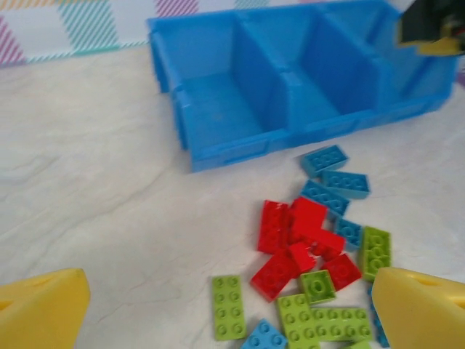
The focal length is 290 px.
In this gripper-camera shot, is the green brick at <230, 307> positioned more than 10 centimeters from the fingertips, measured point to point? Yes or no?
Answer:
yes
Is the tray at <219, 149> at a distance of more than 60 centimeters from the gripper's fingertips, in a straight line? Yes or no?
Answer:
no
